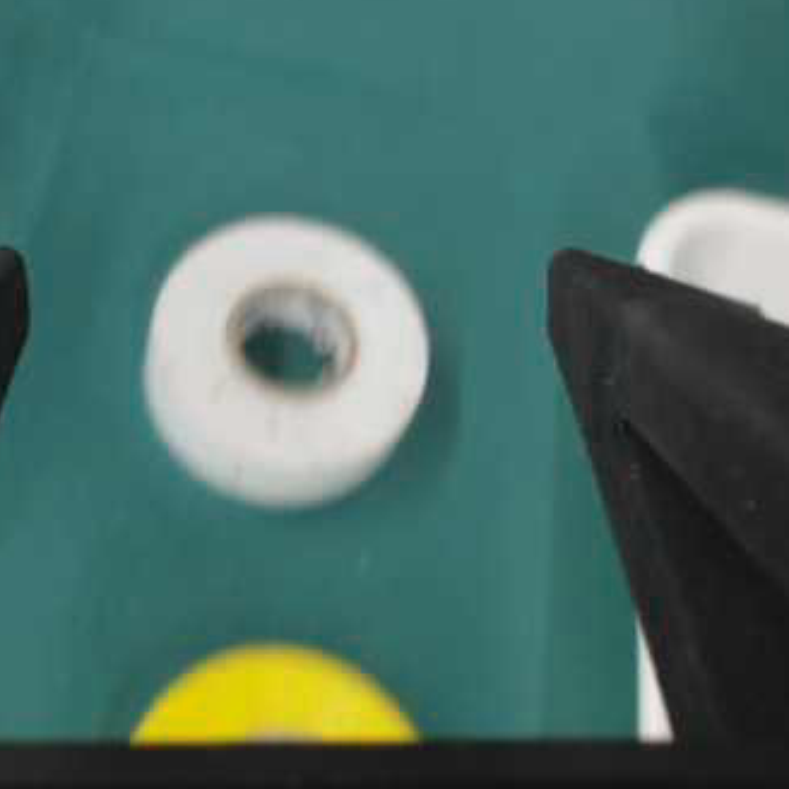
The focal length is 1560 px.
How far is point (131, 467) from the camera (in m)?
0.397
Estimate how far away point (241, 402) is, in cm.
39.5
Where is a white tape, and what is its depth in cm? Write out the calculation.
Location: (277, 446)
Edge pixels: (153, 319), (415, 406)
Apparent size = √((415 - 153)² + (406 - 319)²) = 276 px
True size ≈ 7.2 cm
Depth = focal length · true size / apparent size = 1560 · 7.2 / 276 = 40.7 cm
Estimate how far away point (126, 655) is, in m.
0.369
